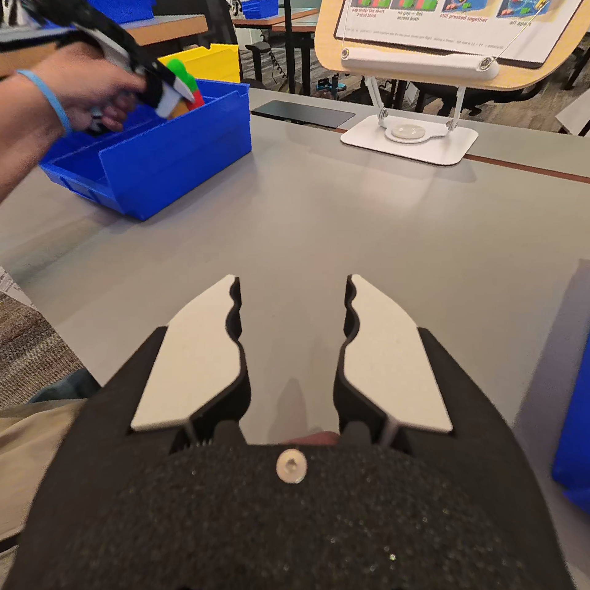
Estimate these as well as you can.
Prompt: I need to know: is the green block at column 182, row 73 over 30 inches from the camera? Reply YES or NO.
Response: NO.

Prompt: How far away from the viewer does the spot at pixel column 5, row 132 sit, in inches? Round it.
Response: 10 inches.

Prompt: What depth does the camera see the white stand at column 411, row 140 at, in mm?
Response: 463 millimetres.

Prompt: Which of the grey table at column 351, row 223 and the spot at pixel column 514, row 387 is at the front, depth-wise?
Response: The spot at pixel column 514, row 387.

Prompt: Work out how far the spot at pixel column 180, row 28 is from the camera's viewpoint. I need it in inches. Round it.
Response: 27 inches.

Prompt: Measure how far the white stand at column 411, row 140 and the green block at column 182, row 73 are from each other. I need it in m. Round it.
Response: 0.40 metres.

